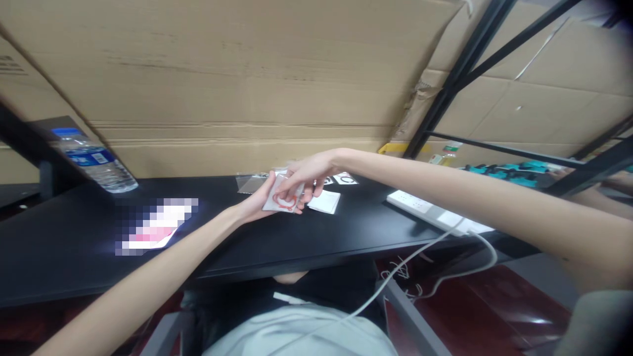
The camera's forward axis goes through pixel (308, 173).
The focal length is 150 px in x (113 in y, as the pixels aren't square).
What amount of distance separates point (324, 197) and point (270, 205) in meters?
0.18

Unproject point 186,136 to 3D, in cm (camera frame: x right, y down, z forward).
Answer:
(-38.3, -15.6, 47.7)

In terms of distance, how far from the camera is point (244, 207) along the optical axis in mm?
285

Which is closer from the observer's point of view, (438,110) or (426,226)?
(426,226)

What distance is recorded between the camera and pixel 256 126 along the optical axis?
1.637 ft

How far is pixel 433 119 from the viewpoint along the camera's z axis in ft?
1.73

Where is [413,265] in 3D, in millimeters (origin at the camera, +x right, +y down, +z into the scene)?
(630, 718, 909)

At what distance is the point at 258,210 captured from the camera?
0.999ft

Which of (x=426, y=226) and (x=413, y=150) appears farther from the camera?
(x=413, y=150)

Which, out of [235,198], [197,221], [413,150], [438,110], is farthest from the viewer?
[413,150]

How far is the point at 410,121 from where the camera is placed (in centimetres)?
52.1

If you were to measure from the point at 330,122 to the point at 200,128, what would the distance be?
415 mm

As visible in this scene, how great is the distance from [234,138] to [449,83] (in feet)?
2.29

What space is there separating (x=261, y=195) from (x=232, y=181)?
0.28 metres

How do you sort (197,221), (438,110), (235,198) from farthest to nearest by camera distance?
1. (438,110)
2. (235,198)
3. (197,221)

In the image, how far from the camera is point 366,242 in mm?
336

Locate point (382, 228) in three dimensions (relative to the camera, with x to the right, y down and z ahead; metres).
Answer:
(0.181, 0.172, 0.370)

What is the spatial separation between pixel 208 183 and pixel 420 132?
0.78m

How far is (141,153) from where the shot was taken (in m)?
0.47

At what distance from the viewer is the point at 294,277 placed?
0.48 m

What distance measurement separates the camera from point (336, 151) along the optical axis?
0.734 ft

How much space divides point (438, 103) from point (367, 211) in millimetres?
512

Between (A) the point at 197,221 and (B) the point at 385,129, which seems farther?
(B) the point at 385,129
